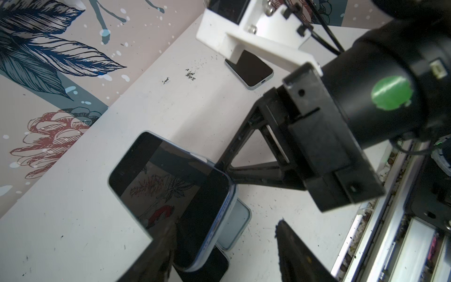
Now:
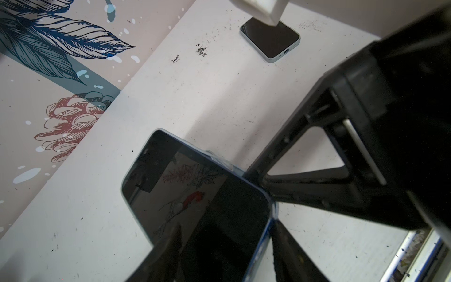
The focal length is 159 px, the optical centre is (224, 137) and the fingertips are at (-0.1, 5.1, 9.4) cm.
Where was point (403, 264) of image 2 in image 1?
[352, 249]
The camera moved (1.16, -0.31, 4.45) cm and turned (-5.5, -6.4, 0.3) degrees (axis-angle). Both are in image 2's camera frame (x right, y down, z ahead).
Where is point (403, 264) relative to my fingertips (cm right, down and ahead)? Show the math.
Match in image 1: (352, 249)
Lens distortion: small
With the camera's turn undone = (352, 249) rotated by (5.5, 6.4, -0.3) degrees = (375, 237)
Shift in x = 375 - 403 = -28 px
Pixels from centre = 375 - 224 = 151 px
Depth = (focal length * move right - pixels from centre * move ahead) / shift = (159 * 1.16 - 151 * 4.45) / (-28) = (184.44 - 671.95) / (-28) = -487.51 / (-28) = 17.4 cm
Right of the camera ~ 19.7 cm
Down from the camera ~ 13.0 cm
From the fingertips = (right, down, depth) - fingertips = (19.7, 13.0, 17.4) - (-0.1, 5.1, 9.4) = (19.8, 7.9, 8.0) cm
Between the fingers? no
